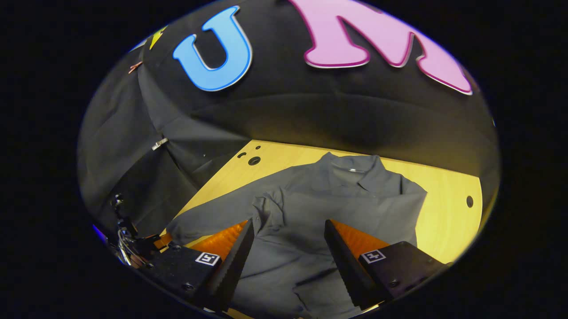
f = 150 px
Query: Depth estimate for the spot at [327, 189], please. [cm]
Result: It's roughly 36.4 cm from the lens.
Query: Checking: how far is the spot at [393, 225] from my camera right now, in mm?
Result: Maybe 215 mm.
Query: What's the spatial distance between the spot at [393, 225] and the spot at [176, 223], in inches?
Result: roughly 25.5 in
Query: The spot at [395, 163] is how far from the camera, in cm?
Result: Depth: 35.0 cm.
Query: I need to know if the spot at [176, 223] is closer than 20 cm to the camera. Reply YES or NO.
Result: NO
